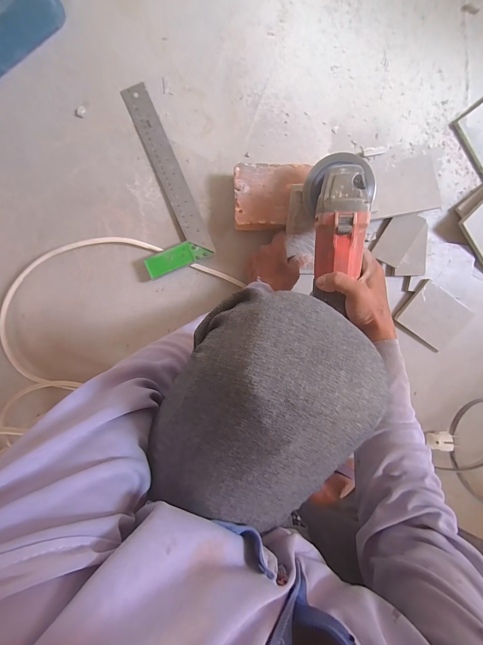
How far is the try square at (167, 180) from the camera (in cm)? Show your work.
Opposite edges: (120, 92), (191, 264)
Physical size ≈ 32.2 cm
Size in pixels = sqrt((191 - 120)^2 + (264 - 92)^2) = 186 px
Focal length ≈ 280 px
Distance from the camera = focal length * physical size / size in pixels = 280 * 32.2 / 186 = 48.5 cm
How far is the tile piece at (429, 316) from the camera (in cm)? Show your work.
Opposite edges: (408, 299), (457, 335)
Physical size ≈ 11.5 cm
Size in pixels = sqrt((457 - 408)^2 + (335 - 299)^2) = 61 px
Distance from the camera = focal length * physical size / size in pixels = 280 * 11.5 / 61 = 52.8 cm
